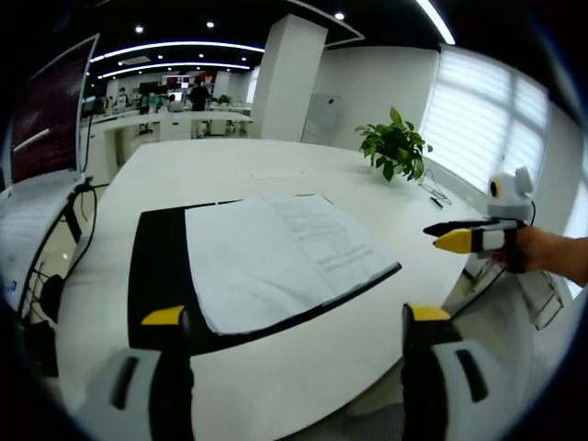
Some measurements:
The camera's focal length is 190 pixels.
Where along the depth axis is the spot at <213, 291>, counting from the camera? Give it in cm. 23.5
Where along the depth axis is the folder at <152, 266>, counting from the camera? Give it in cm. 23.5
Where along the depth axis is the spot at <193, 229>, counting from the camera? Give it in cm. 33.0
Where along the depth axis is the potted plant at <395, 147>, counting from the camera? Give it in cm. 78.9
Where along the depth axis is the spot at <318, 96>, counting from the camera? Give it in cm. 312.7
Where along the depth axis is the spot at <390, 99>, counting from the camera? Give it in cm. 221.7
